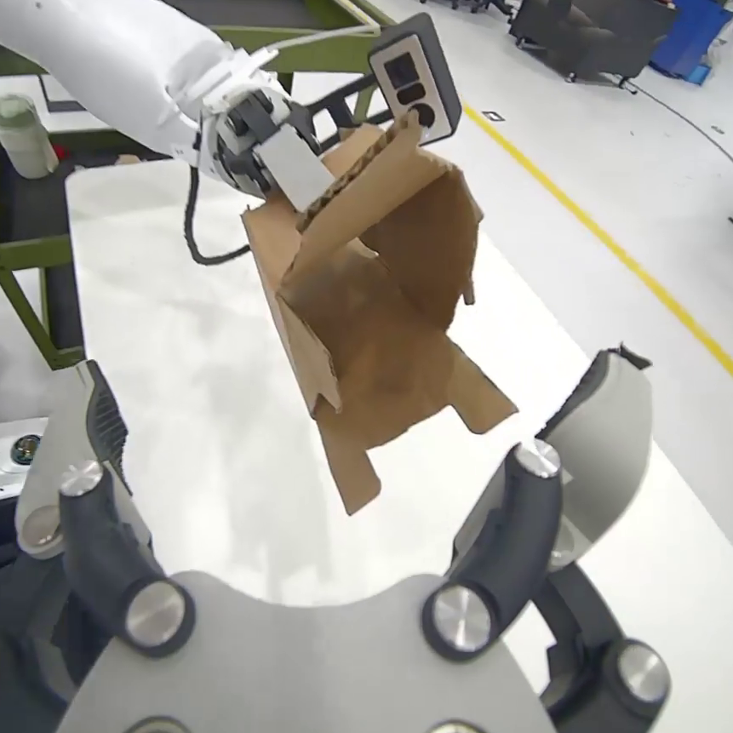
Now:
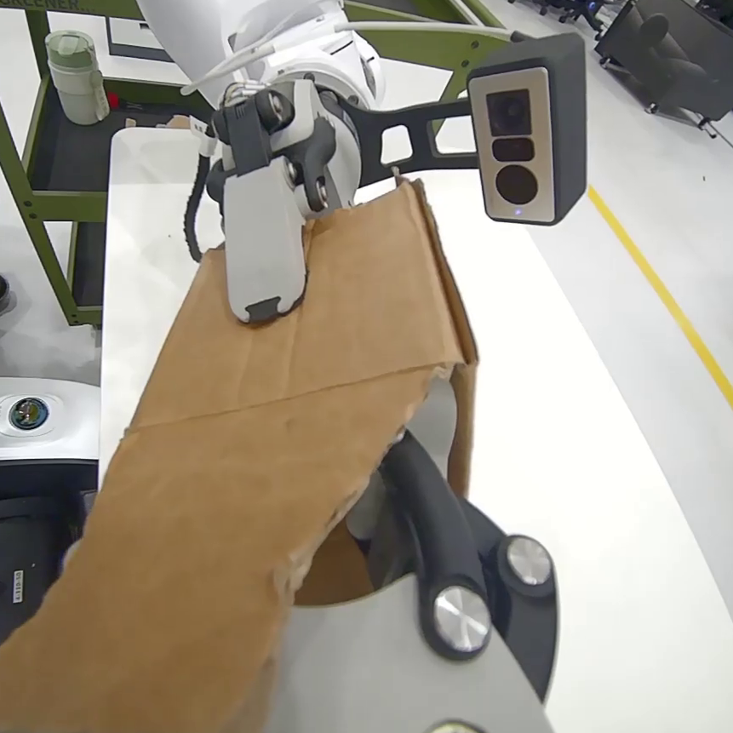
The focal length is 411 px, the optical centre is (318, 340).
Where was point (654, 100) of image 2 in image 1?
[572, 70]
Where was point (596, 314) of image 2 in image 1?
[553, 275]
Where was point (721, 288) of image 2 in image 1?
[665, 230]
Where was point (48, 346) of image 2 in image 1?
[36, 395]
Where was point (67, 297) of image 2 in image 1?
[46, 342]
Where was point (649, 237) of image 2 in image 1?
[590, 196]
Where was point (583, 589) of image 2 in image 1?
hidden
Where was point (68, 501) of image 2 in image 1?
hidden
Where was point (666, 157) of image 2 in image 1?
[593, 119]
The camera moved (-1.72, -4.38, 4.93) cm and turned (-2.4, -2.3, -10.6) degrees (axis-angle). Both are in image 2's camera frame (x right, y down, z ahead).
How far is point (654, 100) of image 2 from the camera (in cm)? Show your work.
In image 1: (572, 70)
Lens distortion: too large to triangulate
Estimated depth ≈ 302.7 cm
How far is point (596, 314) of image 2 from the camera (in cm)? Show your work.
In image 1: (553, 275)
Lens distortion: too large to triangulate
Estimated depth ≈ 154.8 cm
